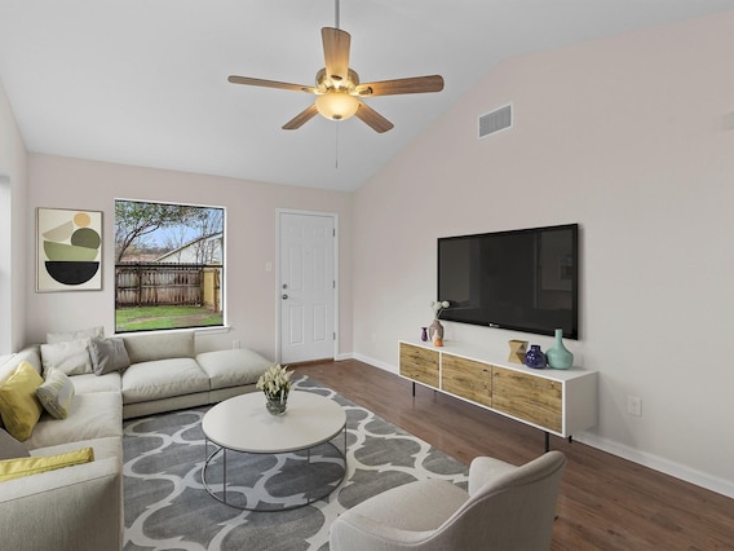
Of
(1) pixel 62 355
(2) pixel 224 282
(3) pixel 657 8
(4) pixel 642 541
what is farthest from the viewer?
(2) pixel 224 282

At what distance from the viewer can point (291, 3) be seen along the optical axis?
8.22 ft

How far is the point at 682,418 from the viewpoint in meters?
2.52

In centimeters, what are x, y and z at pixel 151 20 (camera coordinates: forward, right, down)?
(252, -144, -170)

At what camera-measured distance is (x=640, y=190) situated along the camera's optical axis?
106 inches

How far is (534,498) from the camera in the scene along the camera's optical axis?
3.82 ft

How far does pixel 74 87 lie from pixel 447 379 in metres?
3.95

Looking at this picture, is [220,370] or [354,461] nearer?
[354,461]

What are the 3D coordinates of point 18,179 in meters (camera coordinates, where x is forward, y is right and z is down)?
(3.26, -3.04, -0.84)

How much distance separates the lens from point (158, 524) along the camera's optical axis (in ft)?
6.44

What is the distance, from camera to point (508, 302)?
3.47 m

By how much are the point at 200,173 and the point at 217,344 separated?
81.2 inches

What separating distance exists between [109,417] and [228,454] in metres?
0.83

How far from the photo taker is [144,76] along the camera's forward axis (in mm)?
2988

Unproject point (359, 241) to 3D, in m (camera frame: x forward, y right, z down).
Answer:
(5.55, -0.11, -0.49)

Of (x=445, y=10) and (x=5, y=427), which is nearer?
(x=5, y=427)

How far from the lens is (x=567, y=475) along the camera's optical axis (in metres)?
2.53

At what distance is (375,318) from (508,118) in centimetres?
289

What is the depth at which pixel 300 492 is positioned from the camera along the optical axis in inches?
89.8

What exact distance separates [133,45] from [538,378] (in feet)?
12.3

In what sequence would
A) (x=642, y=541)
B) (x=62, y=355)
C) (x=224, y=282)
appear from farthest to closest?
(x=224, y=282), (x=62, y=355), (x=642, y=541)

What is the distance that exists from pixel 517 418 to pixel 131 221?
4382mm

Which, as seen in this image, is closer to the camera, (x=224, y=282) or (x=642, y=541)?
(x=642, y=541)
